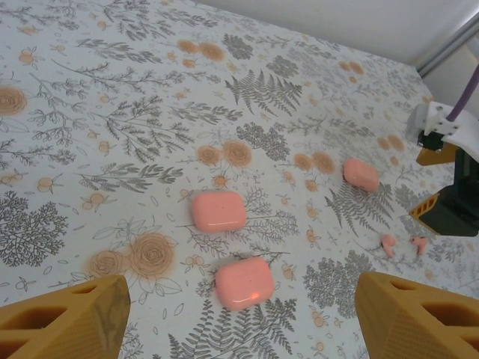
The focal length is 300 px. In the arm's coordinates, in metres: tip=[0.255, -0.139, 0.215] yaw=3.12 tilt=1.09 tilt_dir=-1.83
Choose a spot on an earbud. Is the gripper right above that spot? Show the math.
Earbud: pixel (388, 241)
Where the gripper would land: (145, 345)
Gap right in the picture ≈ 0.311 m
Gap up in the picture ≈ 0.138 m
Picture right, in the arm's axes = (cos(yaw), sin(yaw)) = (cos(3.12), sin(3.12)) = (-1.000, 0.022)
Picture up, in the arm's axes = (-sin(yaw), cos(yaw)) = (-0.022, -1.000)
Move = gap right × picture right + gap up × picture up = 0.311 × (-1.000, 0.022) + 0.138 × (-0.022, -1.000) = (-0.314, -0.131) m
Target = tip + move = (0.255, -0.139) + (-0.314, -0.131) = (-0.059, -0.270) m
Length of the move = √((-0.314)² + (-0.131)²) = 0.340 m
Lined up (within 0.02 m)? 0.340 ≥ 0.02, so no
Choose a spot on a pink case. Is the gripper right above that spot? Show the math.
Pink case: pixel (245, 283)
Where the gripper would land: (145, 345)
Gap right in the picture ≈ 0.084 m
Gap up in the picture ≈ 0.055 m
Picture right, in the arm's axes = (cos(yaw), sin(yaw)) = (cos(3.12), sin(3.12)) = (-1.000, 0.022)
Picture up, in the arm's axes = (-sin(yaw), cos(yaw)) = (-0.022, -1.000)
Move = gap right × picture right + gap up × picture up = 0.084 × (-1.000, 0.022) + 0.055 × (-0.022, -1.000) = (-0.085, -0.053) m
Target = tip + move = (0.255, -0.139) + (-0.085, -0.053) = (0.170, -0.192) m
Length of the move = √((-0.085)² + (-0.053)²) = 0.100 m
Lined up (within 0.02 m)? 0.100 ≥ 0.02, so no
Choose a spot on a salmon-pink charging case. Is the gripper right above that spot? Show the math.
Salmon-pink charging case: pixel (361, 175)
Where the gripper would land: (145, 345)
Gap right in the picture ≈ 0.276 m
Gap up in the picture ≈ 0.231 m
Picture right, in the arm's axes = (cos(yaw), sin(yaw)) = (cos(3.12), sin(3.12)) = (-1.000, 0.022)
Picture up, in the arm's axes = (-sin(yaw), cos(yaw)) = (-0.022, -1.000)
Move = gap right × picture right + gap up × picture up = 0.276 × (-1.000, 0.022) + 0.231 × (-0.022, -1.000) = (-0.281, -0.225) m
Target = tip + move = (0.255, -0.139) + (-0.281, -0.225) = (-0.026, -0.364) m
Length of the move = √((-0.281)² + (-0.225)²) = 0.360 m
Lined up (within 0.02 m)? 0.360 ≥ 0.02, so no
